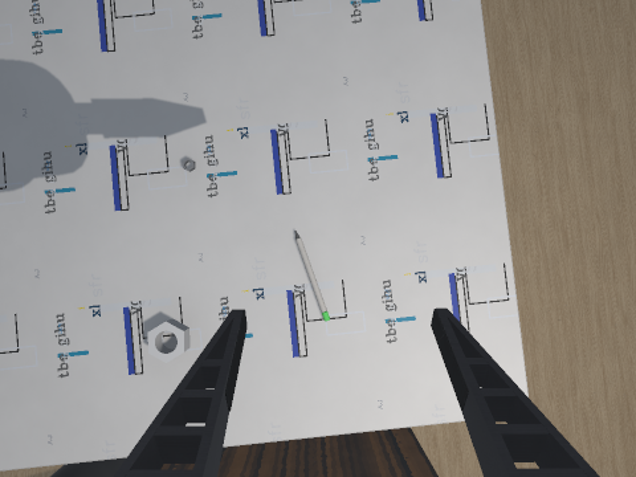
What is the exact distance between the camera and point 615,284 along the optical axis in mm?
1215

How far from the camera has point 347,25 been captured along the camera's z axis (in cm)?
45.7

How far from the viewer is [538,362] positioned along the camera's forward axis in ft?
3.943

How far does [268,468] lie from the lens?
3.291 ft

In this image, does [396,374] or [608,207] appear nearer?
[396,374]

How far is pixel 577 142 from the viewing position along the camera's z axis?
122.9 cm

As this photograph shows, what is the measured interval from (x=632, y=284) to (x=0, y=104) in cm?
155.8

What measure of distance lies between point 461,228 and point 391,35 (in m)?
0.238

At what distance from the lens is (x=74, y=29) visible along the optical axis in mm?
450

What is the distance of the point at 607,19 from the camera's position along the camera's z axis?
1.246m

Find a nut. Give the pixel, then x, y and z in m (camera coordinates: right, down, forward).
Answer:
(158, 342), at (-0.175, 0.114, 0.429)

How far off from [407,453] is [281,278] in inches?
31.62

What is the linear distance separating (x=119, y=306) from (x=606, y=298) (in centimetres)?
134.8

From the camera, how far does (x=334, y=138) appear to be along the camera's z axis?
452 mm

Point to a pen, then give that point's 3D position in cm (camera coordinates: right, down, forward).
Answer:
[312,277], at (-0.7, 4.4, 43.8)

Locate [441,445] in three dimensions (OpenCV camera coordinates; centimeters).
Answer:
(37.0, 62.2, 118.7)

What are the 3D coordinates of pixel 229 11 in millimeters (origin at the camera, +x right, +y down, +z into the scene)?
(-102, -263, 455)
